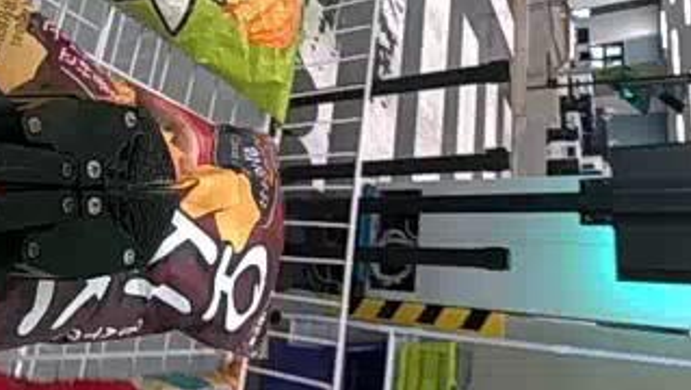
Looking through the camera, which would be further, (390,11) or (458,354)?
(390,11)

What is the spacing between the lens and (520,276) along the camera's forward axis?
187.0 centimetres

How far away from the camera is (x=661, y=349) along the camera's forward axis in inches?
64.46

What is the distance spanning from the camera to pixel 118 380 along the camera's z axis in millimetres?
245

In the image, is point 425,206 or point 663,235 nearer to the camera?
point 663,235

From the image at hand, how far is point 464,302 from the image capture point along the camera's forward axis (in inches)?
76.61

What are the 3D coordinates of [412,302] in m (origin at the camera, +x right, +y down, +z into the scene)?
(0.289, 0.464, 2.058)

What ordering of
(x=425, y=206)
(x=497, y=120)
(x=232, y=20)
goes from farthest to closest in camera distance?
(x=497, y=120), (x=425, y=206), (x=232, y=20)

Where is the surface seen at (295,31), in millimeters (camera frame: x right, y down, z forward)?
(-36, -119, 337)

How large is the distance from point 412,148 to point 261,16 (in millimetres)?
2946

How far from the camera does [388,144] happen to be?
2861mm

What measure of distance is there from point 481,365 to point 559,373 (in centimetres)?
27.8

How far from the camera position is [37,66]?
18.4 centimetres

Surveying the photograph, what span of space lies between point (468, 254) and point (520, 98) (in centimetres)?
565.8

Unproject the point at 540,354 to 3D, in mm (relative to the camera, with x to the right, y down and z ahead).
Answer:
(721, 590, 1766)

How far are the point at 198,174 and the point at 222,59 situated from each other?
108 mm

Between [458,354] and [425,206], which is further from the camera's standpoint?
[458,354]

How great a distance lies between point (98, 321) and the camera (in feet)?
0.691

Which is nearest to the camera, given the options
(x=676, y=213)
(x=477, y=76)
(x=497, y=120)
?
(x=676, y=213)

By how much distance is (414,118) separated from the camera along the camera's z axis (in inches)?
128.07

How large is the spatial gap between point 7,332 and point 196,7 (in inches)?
7.58

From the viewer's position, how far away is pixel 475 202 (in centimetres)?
127.4

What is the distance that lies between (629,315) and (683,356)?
19.6 cm
